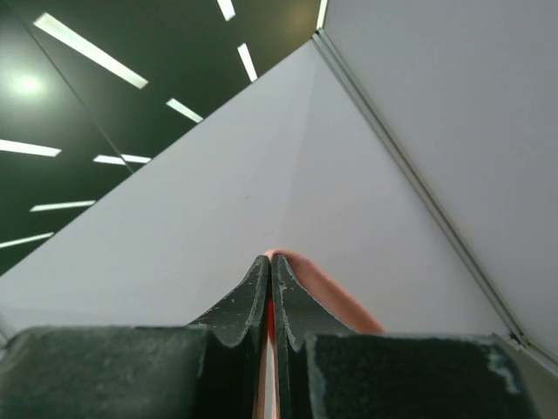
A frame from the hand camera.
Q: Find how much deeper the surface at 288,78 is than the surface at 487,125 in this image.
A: 360 mm
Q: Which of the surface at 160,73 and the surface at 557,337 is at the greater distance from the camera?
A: the surface at 160,73
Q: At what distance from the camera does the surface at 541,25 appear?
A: 364 mm
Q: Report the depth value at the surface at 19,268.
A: 961 mm
